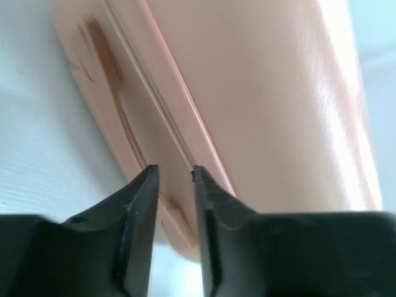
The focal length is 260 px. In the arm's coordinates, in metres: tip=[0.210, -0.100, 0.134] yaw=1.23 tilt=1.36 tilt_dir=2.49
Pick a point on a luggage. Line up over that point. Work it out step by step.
Luggage: at (250, 79)
Going straight down, the gripper lands at: (53, 187)
Offset right in the image ≈ 0.023 m
Offset up in the image ≈ 0.057 m
Image right, in the arm's axes = (cos(yaw), sin(yaw)) = (cos(1.23), sin(1.23)) = (0.334, 0.942)
Image up, in the arm's axes = (-sin(yaw), cos(yaw)) = (-0.942, 0.334)
Move = offset right × image right + offset up × image up = 0.023 × (0.334, 0.942) + 0.057 × (-0.942, 0.334) = (-0.046, 0.041) m
Target = tip + move = (0.210, -0.100) + (-0.046, 0.041) = (0.164, -0.059) m
Distance to move = √((-0.046)² + 0.041²) = 0.062 m
Lined up already (within 0.02 m)? 0.062 ≥ 0.02, so no
